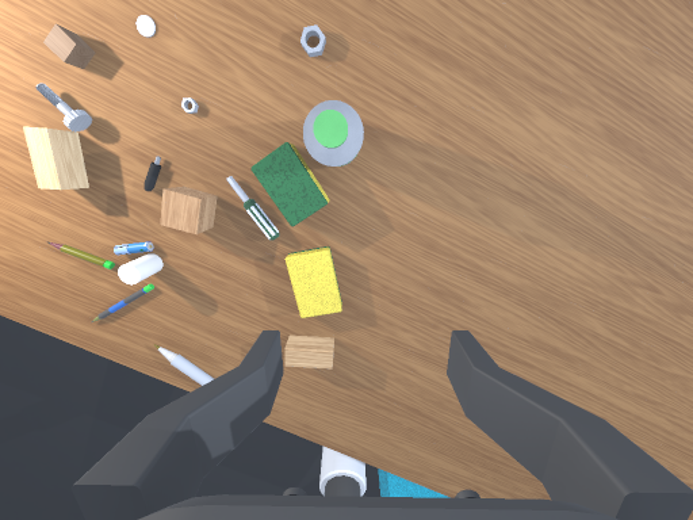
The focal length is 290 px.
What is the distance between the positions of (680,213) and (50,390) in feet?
8.156

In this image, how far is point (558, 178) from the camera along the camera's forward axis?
390 millimetres

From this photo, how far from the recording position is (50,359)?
58.67 inches

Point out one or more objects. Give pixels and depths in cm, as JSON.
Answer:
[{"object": "nut", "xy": [310, 33], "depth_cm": 33.6}, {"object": "bottle", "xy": [333, 133], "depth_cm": 24.8}, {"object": "sponge", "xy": [290, 183], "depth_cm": 35.7}, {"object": "cube", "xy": [187, 209], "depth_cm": 36.1}, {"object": "screwdriver", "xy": [255, 211], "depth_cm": 39.0}, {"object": "block", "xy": [309, 352], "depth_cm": 43.4}]

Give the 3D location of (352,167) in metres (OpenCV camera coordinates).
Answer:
(0.008, -0.125, 0.388)

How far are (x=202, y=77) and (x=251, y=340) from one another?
378 millimetres

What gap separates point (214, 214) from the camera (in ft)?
1.341

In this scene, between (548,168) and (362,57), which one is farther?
(548,168)

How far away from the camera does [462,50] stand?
34.6 centimetres

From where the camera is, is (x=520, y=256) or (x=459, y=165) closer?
(x=459, y=165)

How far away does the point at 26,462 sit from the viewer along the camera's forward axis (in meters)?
1.718

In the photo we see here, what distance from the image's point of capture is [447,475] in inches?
22.16

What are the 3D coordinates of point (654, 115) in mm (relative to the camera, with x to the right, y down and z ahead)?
(392, -183, 365)

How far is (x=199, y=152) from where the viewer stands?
38.4 cm

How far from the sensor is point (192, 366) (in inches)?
18.84

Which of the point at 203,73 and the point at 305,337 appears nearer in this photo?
the point at 203,73

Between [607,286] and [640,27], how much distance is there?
332 millimetres

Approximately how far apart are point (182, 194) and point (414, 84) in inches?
12.58
